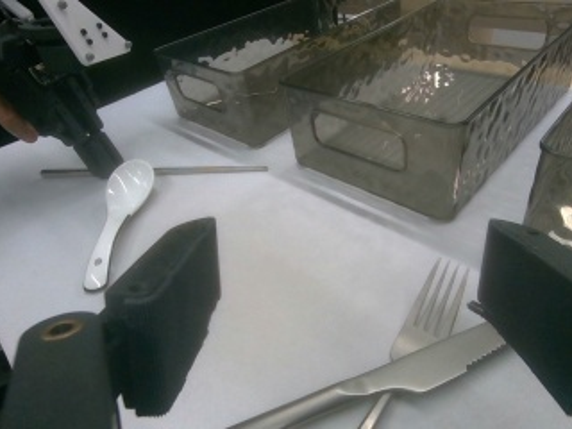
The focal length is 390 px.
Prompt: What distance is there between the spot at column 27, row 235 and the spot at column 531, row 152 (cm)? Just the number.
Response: 42.4

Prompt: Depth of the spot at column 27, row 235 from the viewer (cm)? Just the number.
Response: 33.9

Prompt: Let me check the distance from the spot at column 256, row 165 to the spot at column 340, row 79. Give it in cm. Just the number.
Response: 11.0

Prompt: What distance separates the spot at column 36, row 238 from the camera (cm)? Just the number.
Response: 33.4

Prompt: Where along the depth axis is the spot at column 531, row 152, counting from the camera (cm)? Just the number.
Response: 30.5

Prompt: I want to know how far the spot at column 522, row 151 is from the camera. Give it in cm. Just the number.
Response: 30.8

